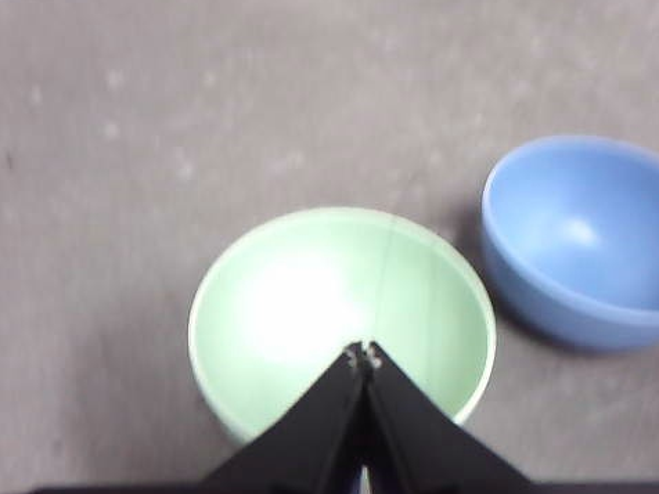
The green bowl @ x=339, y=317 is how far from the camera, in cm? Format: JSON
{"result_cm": 38.4}

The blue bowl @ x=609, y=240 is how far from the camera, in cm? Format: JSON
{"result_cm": 43.0}

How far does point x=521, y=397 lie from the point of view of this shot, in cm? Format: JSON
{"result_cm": 36.6}

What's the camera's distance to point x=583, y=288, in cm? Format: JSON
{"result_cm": 41.5}

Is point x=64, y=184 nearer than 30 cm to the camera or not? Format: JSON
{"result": false}

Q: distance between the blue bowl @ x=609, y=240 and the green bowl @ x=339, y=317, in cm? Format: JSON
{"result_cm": 20.0}

